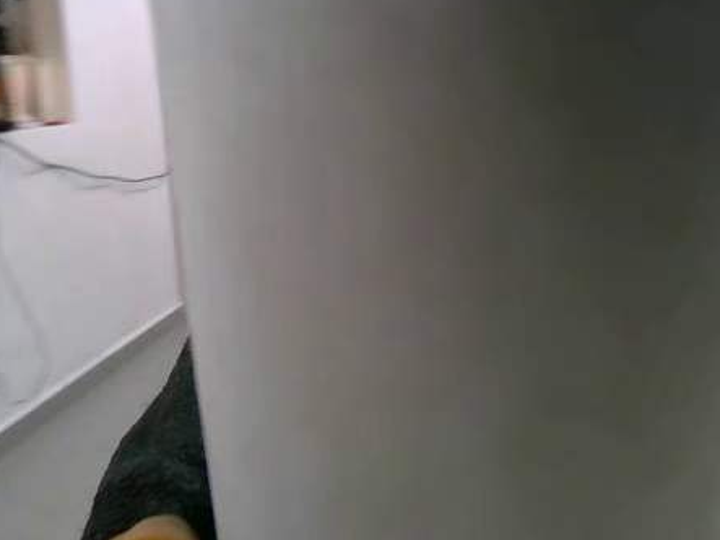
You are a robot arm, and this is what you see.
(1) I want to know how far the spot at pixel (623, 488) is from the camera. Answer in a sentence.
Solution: Along the camera's viewing axis, the spot at pixel (623, 488) is 5.2 centimeters out.
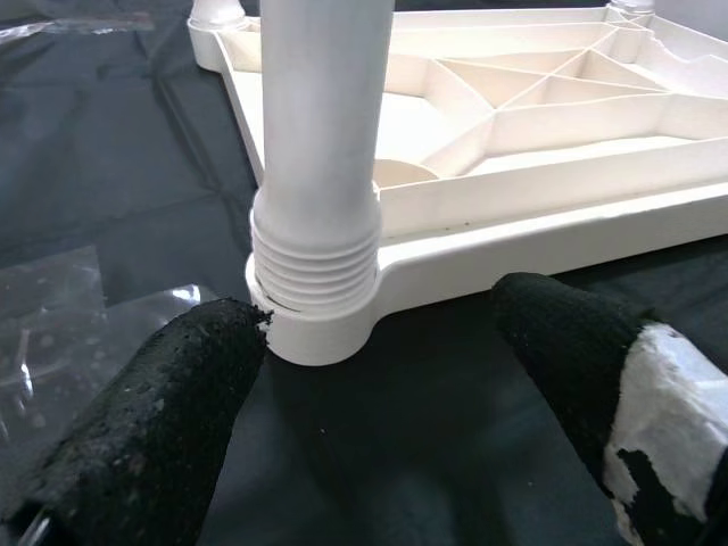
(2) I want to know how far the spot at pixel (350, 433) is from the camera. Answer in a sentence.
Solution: Along the camera's viewing axis, the spot at pixel (350, 433) is 16.4 centimeters out.
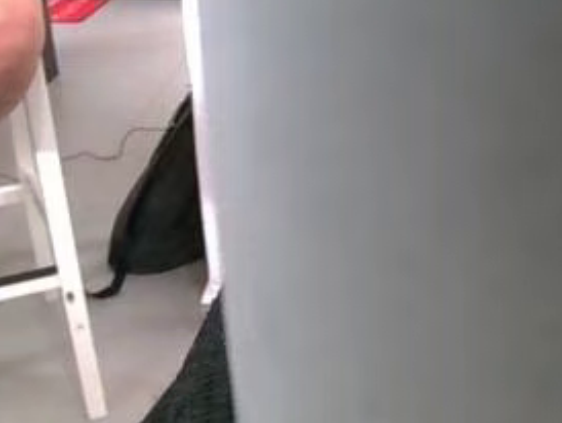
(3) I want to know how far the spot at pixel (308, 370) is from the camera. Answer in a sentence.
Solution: Along the camera's viewing axis, the spot at pixel (308, 370) is 6.2 centimeters out.
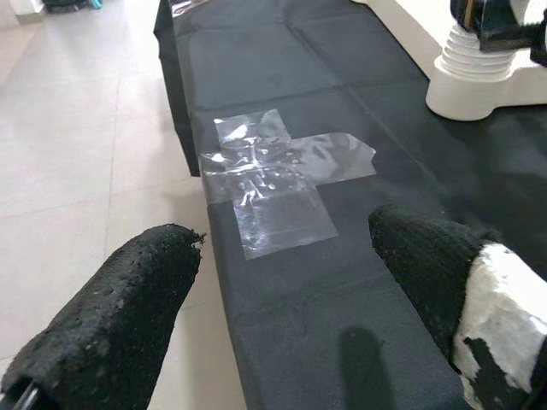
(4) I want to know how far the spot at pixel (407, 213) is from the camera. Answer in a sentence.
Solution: Along the camera's viewing axis, the spot at pixel (407, 213) is 8.9 centimeters out.
